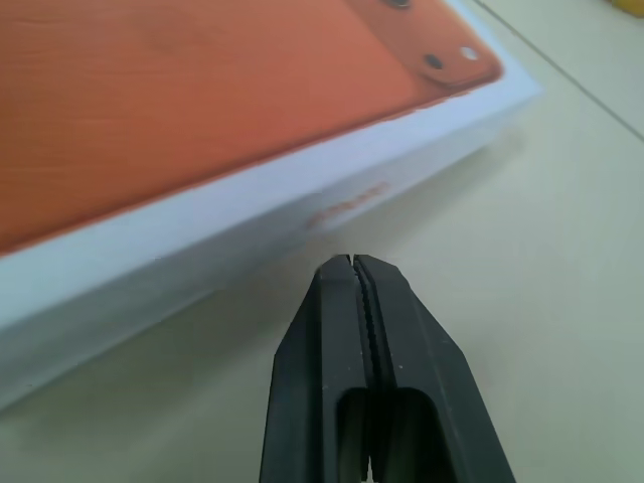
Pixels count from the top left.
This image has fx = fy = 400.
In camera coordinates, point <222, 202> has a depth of 3 in.
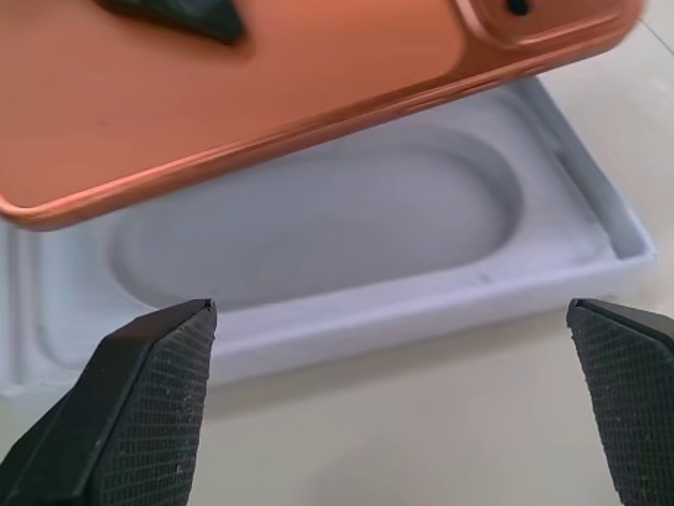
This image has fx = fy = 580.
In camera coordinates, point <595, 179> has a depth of 8 in.
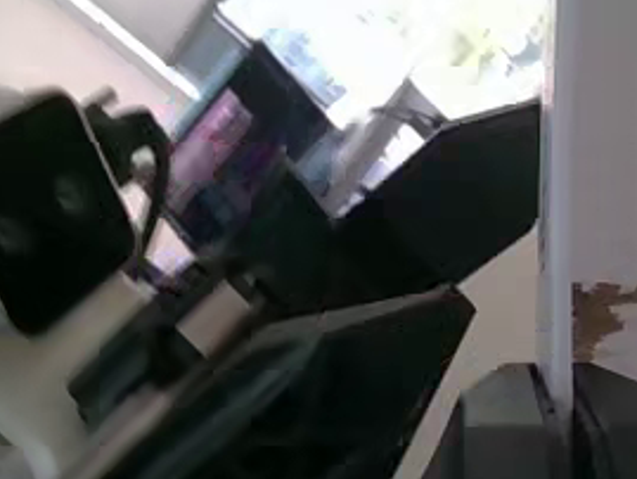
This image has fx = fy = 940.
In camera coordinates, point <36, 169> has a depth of 8 in.
